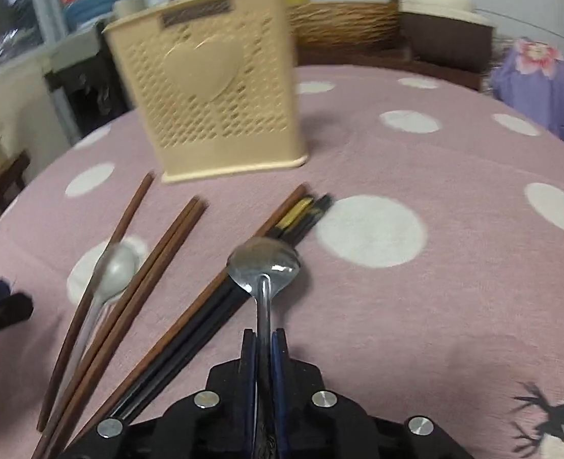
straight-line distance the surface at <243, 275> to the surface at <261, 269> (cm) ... 0.9
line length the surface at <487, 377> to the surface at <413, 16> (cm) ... 72.7
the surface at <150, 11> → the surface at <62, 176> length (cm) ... 29.5
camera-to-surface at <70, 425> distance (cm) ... 10.7
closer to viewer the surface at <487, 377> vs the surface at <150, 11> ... surface at <487, 377>
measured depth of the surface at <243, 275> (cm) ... 15.3
